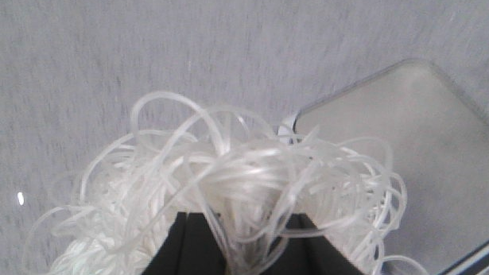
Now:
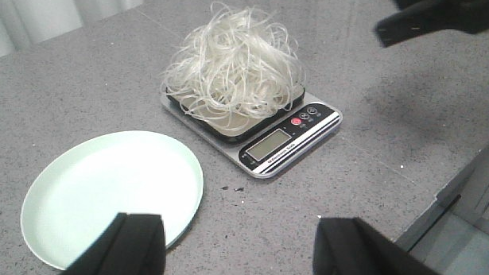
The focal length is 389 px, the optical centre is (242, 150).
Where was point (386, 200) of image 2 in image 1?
out of view
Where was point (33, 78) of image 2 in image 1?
[83, 35]
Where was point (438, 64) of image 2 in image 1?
out of view
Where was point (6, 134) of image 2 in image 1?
[30, 141]
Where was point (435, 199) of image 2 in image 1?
out of view
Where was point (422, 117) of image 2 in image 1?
out of view
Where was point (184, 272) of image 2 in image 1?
out of view
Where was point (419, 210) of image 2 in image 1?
out of view
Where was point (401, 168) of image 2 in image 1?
out of view
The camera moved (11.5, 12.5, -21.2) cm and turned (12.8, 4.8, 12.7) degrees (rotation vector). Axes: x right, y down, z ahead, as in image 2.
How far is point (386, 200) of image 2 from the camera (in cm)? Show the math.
Same point in image 1: out of view, so can't triangulate
Estimated depth ≈ 40.4 cm
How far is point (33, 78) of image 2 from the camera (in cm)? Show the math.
Same point in image 1: (83, 35)
Lens distortion: small
Corrected for the turn = (83, 35) rotated by (-12.8, -4.8, -12.7) degrees = (37, 163)
Parallax in y = 163 - 78 = 85 px
Pixels from centre = 163 - 150 = 13 px
Depth = (focal length · move down - pixels from centre · move ahead) / parallax = (389 · 12.5 - 13 · (-21.2)) / 85 = (4862.5 - (-275.6)) / 85 = 5138.1 / 85 = 60.4 cm
